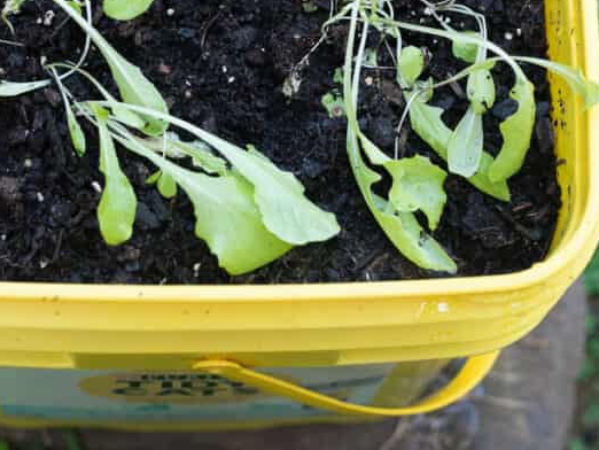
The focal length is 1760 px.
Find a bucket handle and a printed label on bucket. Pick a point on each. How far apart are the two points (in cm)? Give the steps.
Bucket handle: pixel (350, 409), depth ≈ 69.8 cm
Printed label on bucket: pixel (192, 394), depth ≈ 73.3 cm
Gap across the image ≈ 6.3 cm
Depth gap = 73.3 − 69.8 = 3.5 cm
Straight-line distance = √(gap across the image² + depth gap²) = √(6.3² + 3.5²) = 7.2 cm
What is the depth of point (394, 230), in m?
0.641
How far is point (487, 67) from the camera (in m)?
0.665
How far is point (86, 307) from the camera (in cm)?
59.5
